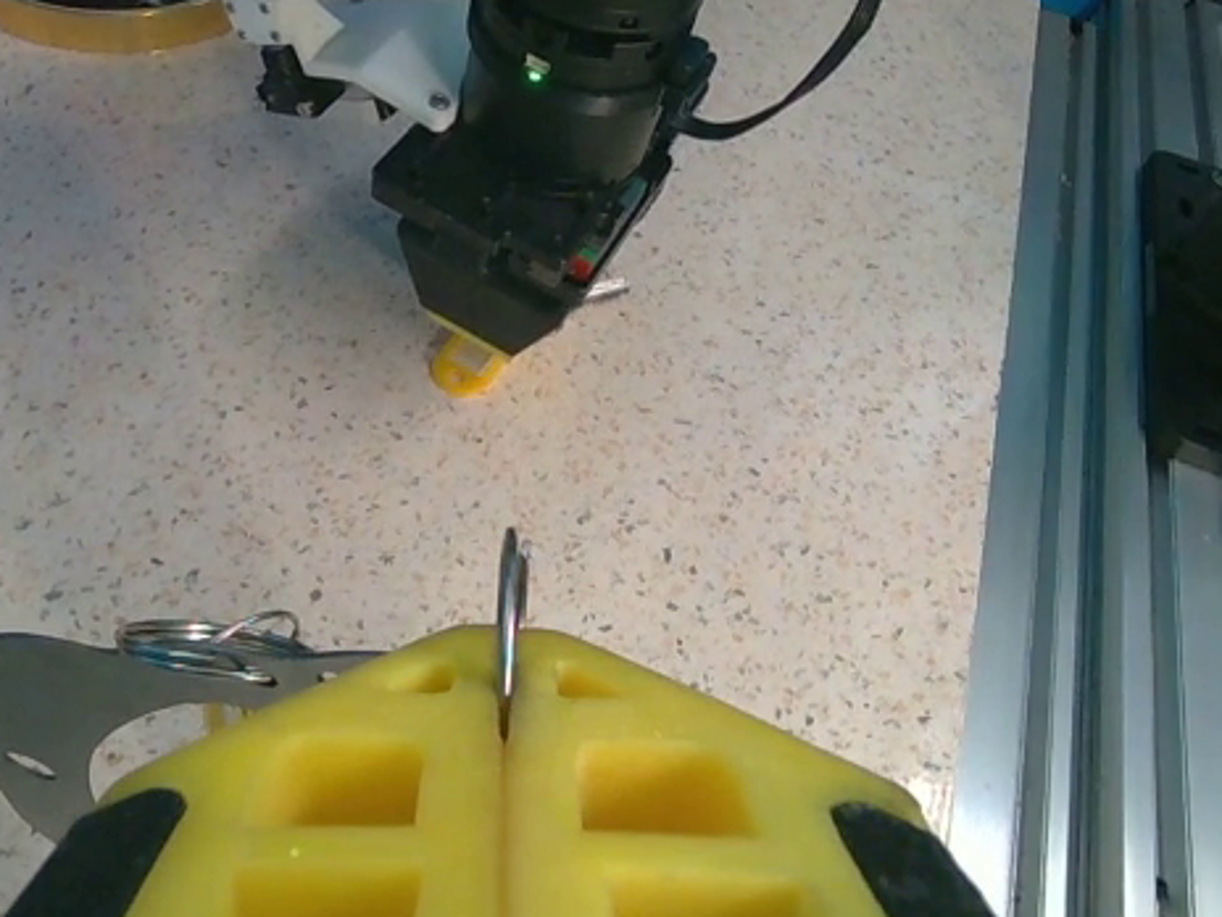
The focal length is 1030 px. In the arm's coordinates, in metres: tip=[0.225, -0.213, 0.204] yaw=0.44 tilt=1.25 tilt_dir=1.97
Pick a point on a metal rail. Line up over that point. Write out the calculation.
Metal rail: pixel (1178, 472)
Where the gripper would land: below the picture
Offset right in the picture: about 0.272 m
Offset up in the picture: about 0.184 m
Picture right, in the arm's axes = (cos(yaw), sin(yaw)) = (cos(0.44), sin(0.44)) = (0.905, 0.426)
Picture up, in the arm's axes = (-sin(yaw), cos(yaw)) = (-0.426, 0.905)
Move = offset right * picture right + offset up * picture up = 0.272 * (0.905, 0.426) + 0.184 * (-0.426, 0.905) = (0.168, 0.282) m
Target = tip + move = (0.225, -0.213) + (0.168, 0.282) = (0.393, 0.069) m
Length of the move = sqrt(0.168^2 + 0.282^2) = 0.328 m
Already lined up (within 0.02 m)? 0.328 >= 0.02, so no
